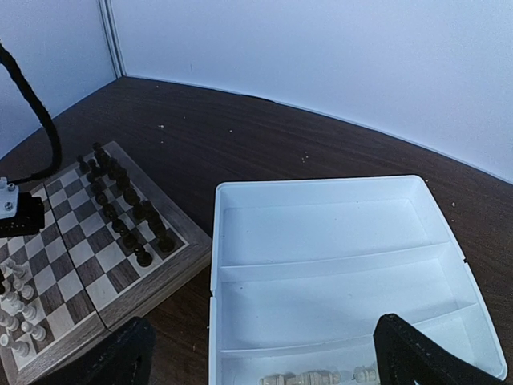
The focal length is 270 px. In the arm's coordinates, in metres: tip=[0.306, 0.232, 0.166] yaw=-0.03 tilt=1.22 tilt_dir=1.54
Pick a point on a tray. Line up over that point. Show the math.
Tray: pixel (321, 187)
Where the gripper would land: (267, 380)
Offset right in the image ≈ 0.070 m
Offset up in the image ≈ 0.207 m
Image right, in the arm's axes = (cos(yaw), sin(yaw)) = (cos(-0.03), sin(-0.03)) = (1.000, -0.030)
Image up, in the arm's axes = (-sin(yaw), cos(yaw)) = (0.030, 1.000)
Move = offset right × image right + offset up × image up = 0.070 × (1.000, -0.030) + 0.207 × (0.030, 1.000) = (0.076, 0.205) m
New position = tip + move = (0.306, 0.232) + (0.076, 0.205) = (0.382, 0.437) m
Length of the move = √(0.076² + 0.205²) = 0.219 m
Lined up before the move (within 0.02 m)? 0.219 ≥ 0.02, so no
